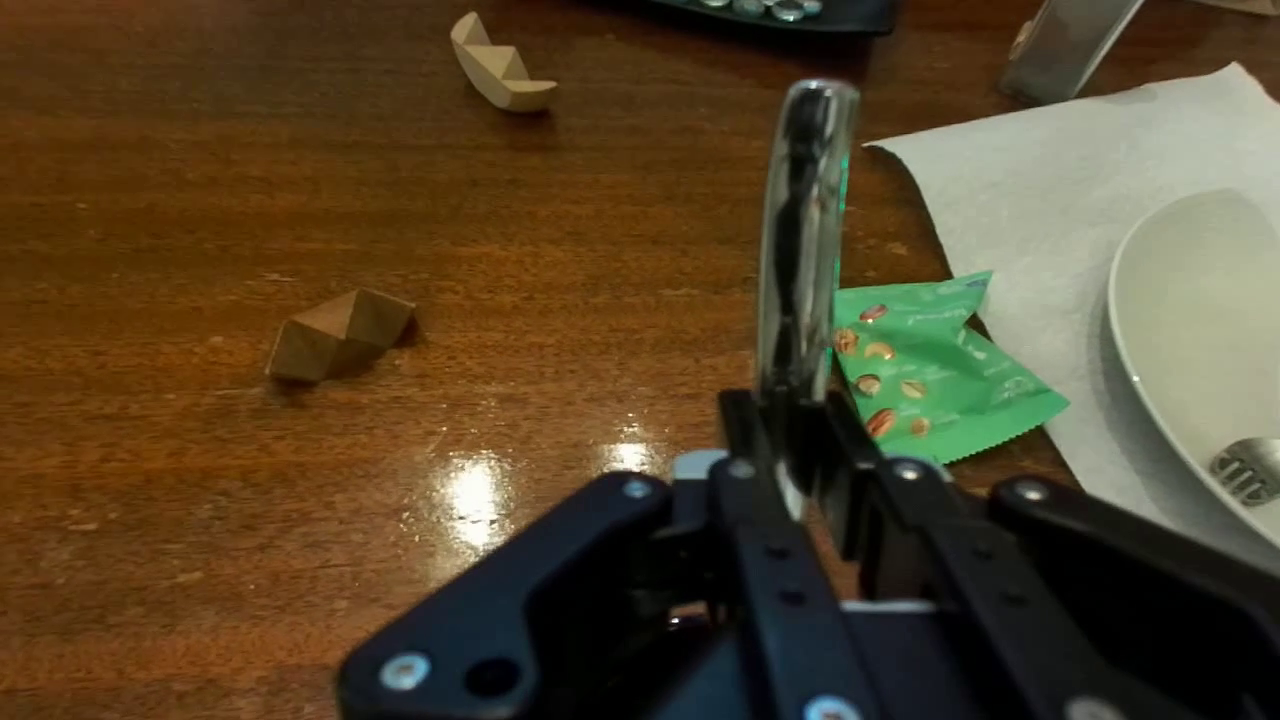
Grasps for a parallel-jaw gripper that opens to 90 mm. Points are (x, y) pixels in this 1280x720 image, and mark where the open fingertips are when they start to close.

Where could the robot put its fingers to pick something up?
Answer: [[243, 385], [437, 304]]

